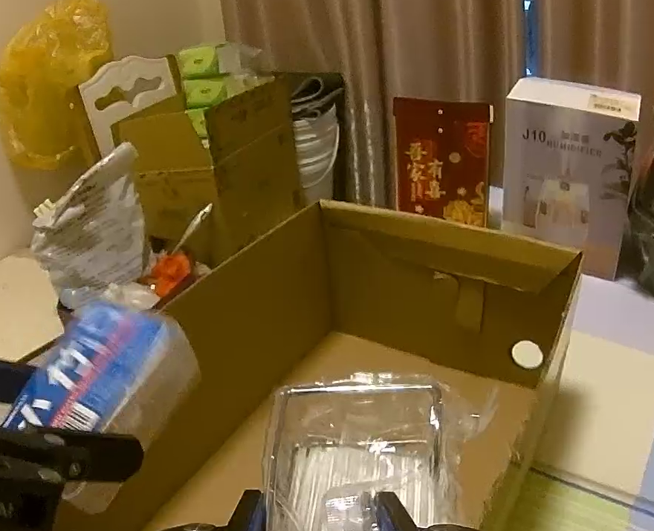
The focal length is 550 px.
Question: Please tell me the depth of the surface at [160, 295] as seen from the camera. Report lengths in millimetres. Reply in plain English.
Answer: Measured from the camera, the surface at [160, 295] is 1054 millimetres away.

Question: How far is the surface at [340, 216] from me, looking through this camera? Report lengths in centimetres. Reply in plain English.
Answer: Measured from the camera, the surface at [340, 216] is 43.6 centimetres away.

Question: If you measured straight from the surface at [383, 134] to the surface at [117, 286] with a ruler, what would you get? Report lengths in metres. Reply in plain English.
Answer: As the crow flies, the surface at [383, 134] to the surface at [117, 286] is 0.985 metres.

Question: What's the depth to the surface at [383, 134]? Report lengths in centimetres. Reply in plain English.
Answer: The surface at [383, 134] appears at a camera distance of 168.6 centimetres.

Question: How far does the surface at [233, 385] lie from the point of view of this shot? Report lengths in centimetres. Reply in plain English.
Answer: In this image, the depth of the surface at [233, 385] is roughly 39.0 centimetres.

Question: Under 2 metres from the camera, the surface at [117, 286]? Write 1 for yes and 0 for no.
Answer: 1

